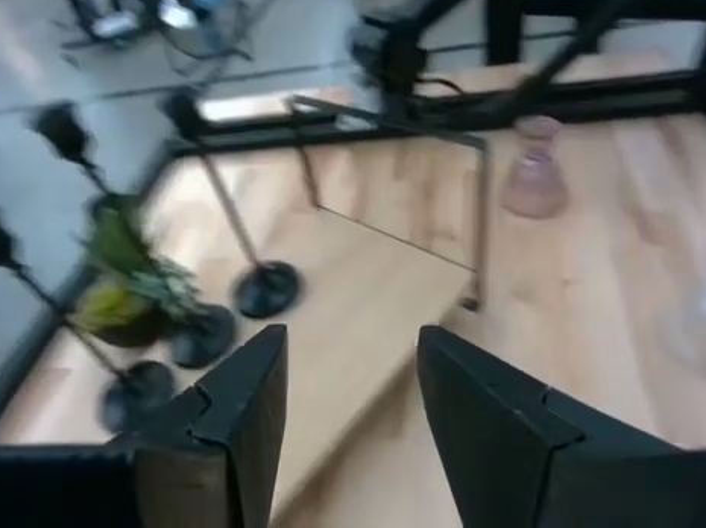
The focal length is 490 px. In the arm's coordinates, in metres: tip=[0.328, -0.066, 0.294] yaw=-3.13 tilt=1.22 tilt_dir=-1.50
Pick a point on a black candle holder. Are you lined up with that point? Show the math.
Black candle holder: pixel (202, 339)
Spot straight below the gripper: below the image
Gap right in the image ≈ -0.146 m
Gap up in the image ≈ 0.215 m
Image right, in the arm's axes = (cos(yaw), sin(yaw)) = (cos(-3.13), sin(-3.13)) = (-1.000, -0.012)
Image up, in the arm's axes = (-sin(yaw), cos(yaw)) = (0.012, -1.000)
Move = gap right × image right + gap up × image up = -0.146 × (-1.000, -0.012) + 0.215 × (0.012, -1.000) = (0.149, -0.213) m
Goal = tip + move = (0.328, -0.066) + (0.149, -0.213) = (0.477, -0.279) m
Length of the move = √(0.149² + (-0.213)²) = 0.260 m
Lined up (within 0.02 m)? 0.260 ≥ 0.02, so no
